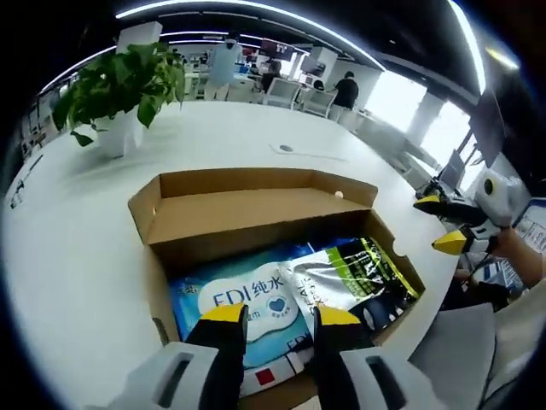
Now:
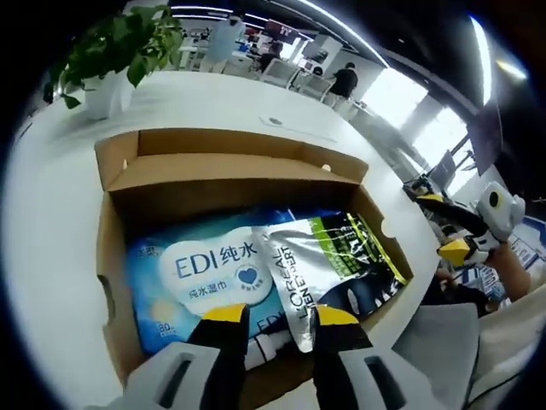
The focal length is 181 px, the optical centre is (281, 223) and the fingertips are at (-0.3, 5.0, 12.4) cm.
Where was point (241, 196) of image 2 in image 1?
[265, 235]
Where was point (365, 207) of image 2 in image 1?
[377, 230]
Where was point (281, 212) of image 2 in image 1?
[302, 246]
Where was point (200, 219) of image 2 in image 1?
[231, 258]
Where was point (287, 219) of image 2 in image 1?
[307, 252]
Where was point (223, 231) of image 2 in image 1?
[252, 268]
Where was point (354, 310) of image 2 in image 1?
[369, 326]
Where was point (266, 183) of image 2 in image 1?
[285, 223]
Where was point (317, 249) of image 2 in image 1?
[335, 277]
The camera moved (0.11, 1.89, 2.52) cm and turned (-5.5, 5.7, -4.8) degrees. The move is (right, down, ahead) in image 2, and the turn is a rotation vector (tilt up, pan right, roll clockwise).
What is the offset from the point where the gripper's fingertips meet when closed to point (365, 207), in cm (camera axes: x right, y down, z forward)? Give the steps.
In image 1: (377, 230)
Lens distortion: too large to triangulate
Depth by eye ≈ 23.3 cm
Right of the camera ≈ 11.8 cm
Down from the camera ≈ -2.3 cm
From the fingertips = (right, down, depth) - fingertips = (11.8, -2.3, 23.3) - (-0.3, 5.0, 12.4) = (12.1, -7.3, 10.9) cm
Would closing now pinch that exact spot? no
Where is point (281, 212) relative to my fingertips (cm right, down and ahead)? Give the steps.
In image 1: (302, 246)
Lens distortion: small
Without the rotation = (302, 246) rotated by (5.5, -5.7, 4.8) degrees = (283, 229)
Parallax in y = 229 - 212 = 17 px
Pixels from centre = 229 - 223 = 6 px
Depth = (focal length * move down - pixels from centre * move ahead) / parallax = (181 * 1.89 - 6 * 2.52) / 17 = (342.09 - 15.12) / 17 = 326.97 / 17 = 19.2 cm
Right of the camera = (x - centre x) * depth / focal length = (281 - 281) * 19.2 / 181 = 0.0 cm
Down from the camera = (y - centre y) * depth / focal length = (212 - 223) * 19.2 / 181 = -1.2 cm
From the fingertips = (right, down, depth) - fingertips = (0.0, -1.2, 19.2) - (-0.3, 5.0, 12.4) = (0.3, -6.2, 6.8) cm
Would closing now pinch that exact spot? no
